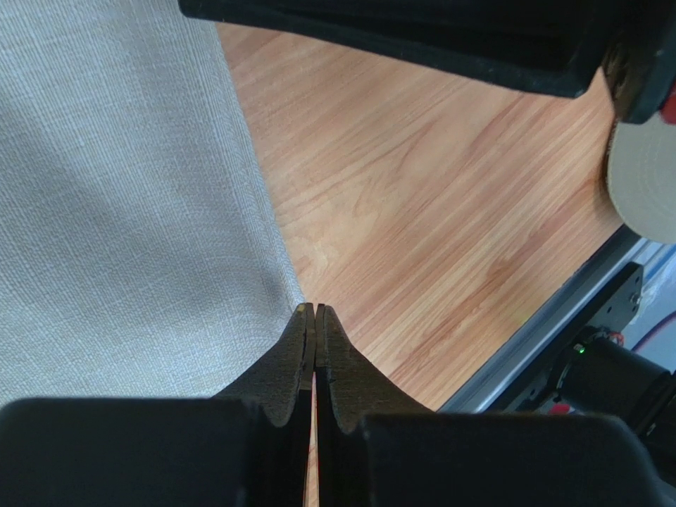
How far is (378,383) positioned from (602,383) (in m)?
0.330

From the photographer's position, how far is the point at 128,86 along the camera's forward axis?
123mm

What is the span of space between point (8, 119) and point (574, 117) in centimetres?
26.9

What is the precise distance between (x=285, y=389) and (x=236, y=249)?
0.091 meters

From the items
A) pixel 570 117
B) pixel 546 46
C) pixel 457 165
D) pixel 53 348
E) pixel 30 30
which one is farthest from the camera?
pixel 570 117

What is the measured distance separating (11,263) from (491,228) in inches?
8.78

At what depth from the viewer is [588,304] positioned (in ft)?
1.232

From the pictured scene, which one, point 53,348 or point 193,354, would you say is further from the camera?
point 193,354

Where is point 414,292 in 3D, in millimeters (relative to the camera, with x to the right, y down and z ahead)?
(39, 20, 240)

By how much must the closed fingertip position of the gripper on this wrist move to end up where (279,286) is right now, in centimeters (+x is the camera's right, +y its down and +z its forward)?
(-1.6, -0.7, 3.4)

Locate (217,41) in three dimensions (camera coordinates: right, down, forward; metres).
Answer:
(-0.036, -0.063, 0.133)

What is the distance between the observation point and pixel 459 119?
0.209m

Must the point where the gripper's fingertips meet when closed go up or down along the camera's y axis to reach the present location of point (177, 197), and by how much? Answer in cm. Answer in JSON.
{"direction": "up", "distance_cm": 3.8}

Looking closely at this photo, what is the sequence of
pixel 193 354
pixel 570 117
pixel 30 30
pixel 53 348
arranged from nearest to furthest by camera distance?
pixel 30 30 < pixel 53 348 < pixel 193 354 < pixel 570 117

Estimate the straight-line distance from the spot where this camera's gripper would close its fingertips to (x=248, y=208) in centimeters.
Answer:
4.5

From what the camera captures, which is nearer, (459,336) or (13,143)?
(13,143)

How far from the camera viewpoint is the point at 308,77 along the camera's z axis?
0.515 feet

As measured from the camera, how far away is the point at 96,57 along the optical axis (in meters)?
0.117

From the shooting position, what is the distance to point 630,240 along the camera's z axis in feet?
1.238

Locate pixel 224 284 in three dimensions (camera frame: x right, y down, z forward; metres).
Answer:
(-0.042, 0.011, 0.166)

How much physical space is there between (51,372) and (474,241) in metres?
0.206

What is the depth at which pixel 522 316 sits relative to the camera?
325mm

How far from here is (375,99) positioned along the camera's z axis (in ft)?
0.582

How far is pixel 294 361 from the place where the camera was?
9.5 centimetres

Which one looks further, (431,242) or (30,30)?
(431,242)

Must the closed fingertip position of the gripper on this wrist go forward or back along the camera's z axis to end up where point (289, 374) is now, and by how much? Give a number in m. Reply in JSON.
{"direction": "back", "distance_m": 0.061}

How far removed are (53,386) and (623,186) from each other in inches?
13.22
